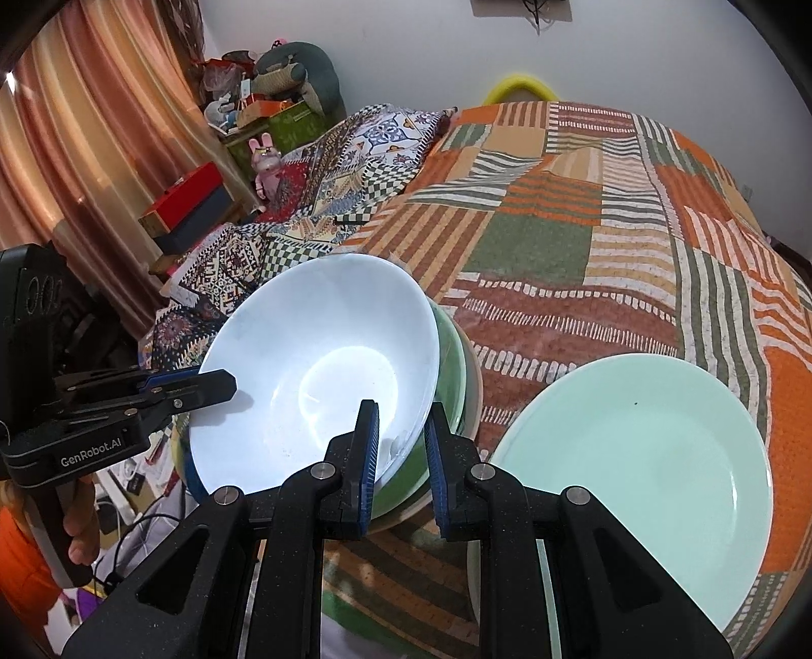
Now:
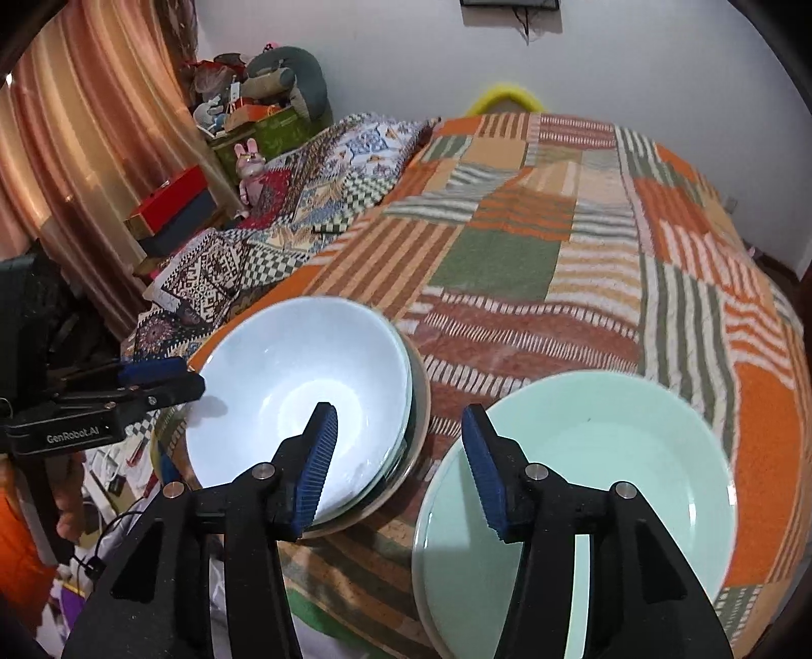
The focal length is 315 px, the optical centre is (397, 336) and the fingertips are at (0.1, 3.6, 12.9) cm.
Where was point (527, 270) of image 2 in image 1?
[562, 255]
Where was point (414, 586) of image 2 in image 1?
[469, 585]
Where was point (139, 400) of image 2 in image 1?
[163, 404]
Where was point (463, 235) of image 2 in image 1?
[494, 220]
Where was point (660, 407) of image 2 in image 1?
[701, 391]
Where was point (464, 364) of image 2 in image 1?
[507, 349]
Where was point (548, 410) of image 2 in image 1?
[597, 394]
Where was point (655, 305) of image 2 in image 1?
[689, 290]
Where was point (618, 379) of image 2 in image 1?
[661, 362]
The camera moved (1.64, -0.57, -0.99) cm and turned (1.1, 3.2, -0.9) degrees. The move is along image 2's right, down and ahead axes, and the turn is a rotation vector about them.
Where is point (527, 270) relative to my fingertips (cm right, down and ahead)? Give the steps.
Same point in image 1: (562, 255)
Lens distortion: too large to triangulate
Estimated depth ≈ 26.5 cm
Right of the camera ≈ 11.9 cm
Down from the camera ≈ -6.0 cm
From the fingertips = (right, down, depth) - fingertips = (11.9, -6.0, 26.5) - (0.1, 3.6, 12.9) = (11.8, -9.6, 13.6) cm
Between the fingers? no
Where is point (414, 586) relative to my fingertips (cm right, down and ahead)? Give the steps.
Same point in image 1: (469, 585)
Lens distortion: too large to triangulate
Estimated depth ≈ 11.4 cm
Right of the camera ≈ 0.8 cm
Down from the camera ≈ 11.9 cm
From the fingertips = (right, down, depth) - fingertips = (0.8, 11.9, 11.4) - (0.1, 3.6, 12.9) = (0.7, 8.3, -1.5) cm
Between the fingers? no
